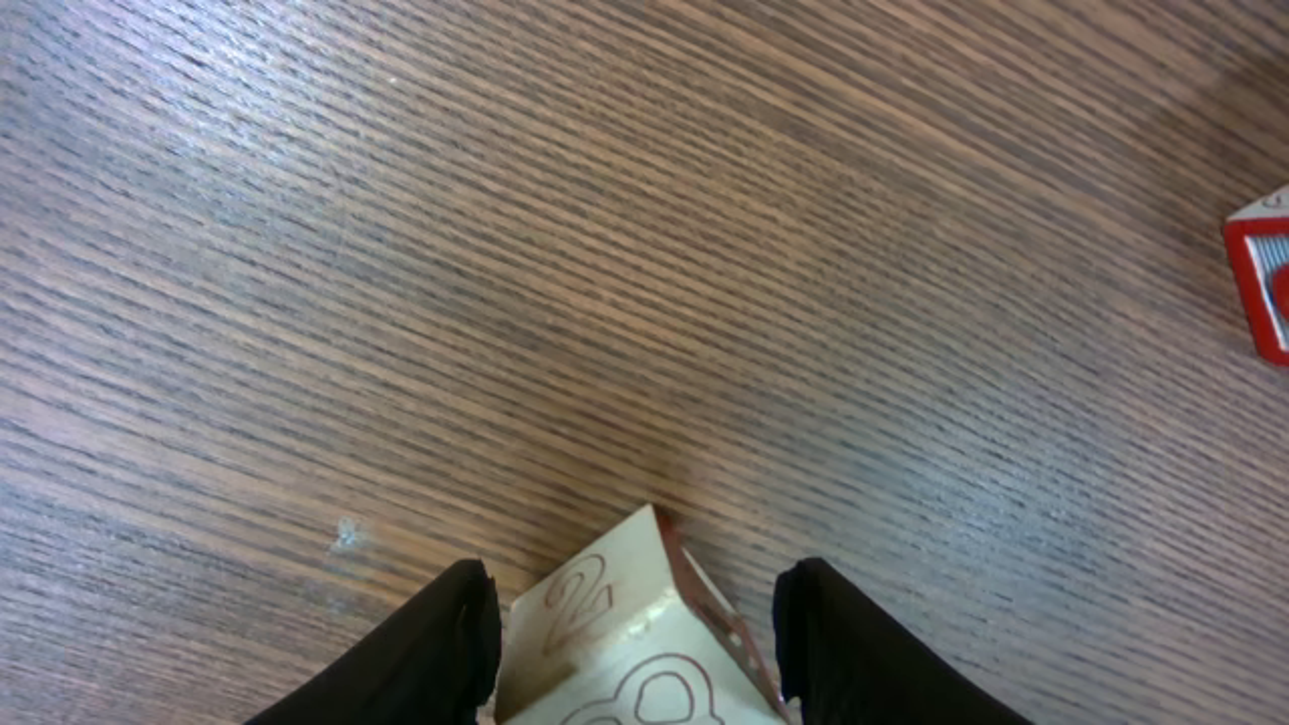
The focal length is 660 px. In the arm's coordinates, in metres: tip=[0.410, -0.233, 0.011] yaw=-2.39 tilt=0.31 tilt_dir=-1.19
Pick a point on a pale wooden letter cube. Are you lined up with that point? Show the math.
Pale wooden letter cube: pixel (613, 603)
Spot straight below the gripper: (639, 595)
Gap right in the image: about -0.004 m
Gap up in the image: about 0.003 m
Image right, in the arm's axes = (cos(yaw), sin(yaw)) = (cos(-2.39), sin(-2.39)) = (-0.731, -0.683)
Image up, in the arm's axes = (-sin(yaw), cos(yaw)) = (0.683, -0.731)
Move = gap right * image right + gap up * image up = -0.004 * (-0.731, -0.683) + 0.003 * (0.683, -0.731) = (0.005, 0.001) m
Goal = tip + move = (0.410, -0.233) + (0.005, 0.001) = (0.415, -0.232) m
Distance to move = sqrt(0.005^2 + 0.001^2) = 0.005 m
Lined up (within 0.02 m)? 0.005 < 0.02, so yes
